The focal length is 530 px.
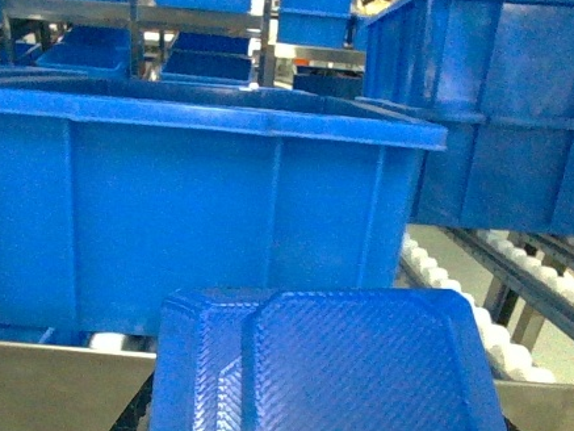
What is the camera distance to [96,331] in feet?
1.24

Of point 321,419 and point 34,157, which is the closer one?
point 321,419

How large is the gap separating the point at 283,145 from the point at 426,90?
19.42 inches

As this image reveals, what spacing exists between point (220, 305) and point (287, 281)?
1.019ft

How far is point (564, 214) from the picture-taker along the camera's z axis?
2.717 ft

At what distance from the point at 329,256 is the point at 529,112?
53.9 cm

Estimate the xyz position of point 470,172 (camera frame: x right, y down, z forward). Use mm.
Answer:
(265, -60, 800)

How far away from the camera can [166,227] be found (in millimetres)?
357

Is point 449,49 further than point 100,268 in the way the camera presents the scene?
Yes

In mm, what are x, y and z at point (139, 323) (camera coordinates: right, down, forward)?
(-108, 79, 378)

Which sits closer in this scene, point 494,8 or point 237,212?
point 237,212

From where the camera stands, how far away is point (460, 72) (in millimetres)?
771

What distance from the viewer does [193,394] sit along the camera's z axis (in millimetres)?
63

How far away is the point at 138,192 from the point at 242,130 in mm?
81

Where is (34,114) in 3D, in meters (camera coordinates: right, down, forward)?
(-0.158, -0.063, 0.330)

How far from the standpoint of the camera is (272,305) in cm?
6.8

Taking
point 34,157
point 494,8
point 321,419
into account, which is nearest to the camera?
point 321,419

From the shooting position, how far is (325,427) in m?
0.06

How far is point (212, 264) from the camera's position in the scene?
0.37m

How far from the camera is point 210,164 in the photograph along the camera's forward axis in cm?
34.6

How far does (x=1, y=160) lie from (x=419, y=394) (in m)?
0.34

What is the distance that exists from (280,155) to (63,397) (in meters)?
0.21

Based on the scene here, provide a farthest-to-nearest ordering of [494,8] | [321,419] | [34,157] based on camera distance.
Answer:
[494,8] → [34,157] → [321,419]
